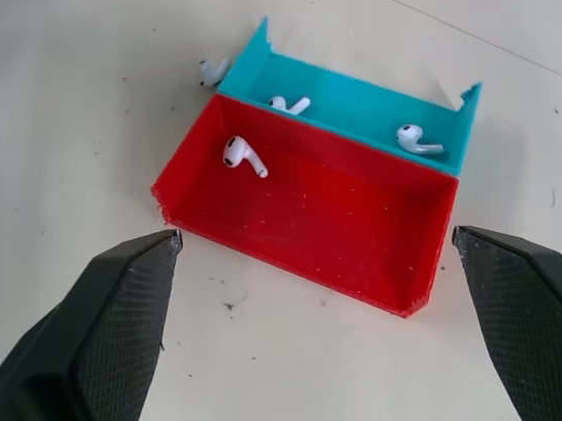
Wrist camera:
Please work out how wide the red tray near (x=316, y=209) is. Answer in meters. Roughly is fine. Approximately 0.09 m
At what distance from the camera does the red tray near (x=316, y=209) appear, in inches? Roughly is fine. Approximately 10 in
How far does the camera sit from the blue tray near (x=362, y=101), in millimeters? Approximately 298 mm
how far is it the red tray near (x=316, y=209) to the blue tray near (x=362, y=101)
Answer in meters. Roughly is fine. Approximately 0.10 m
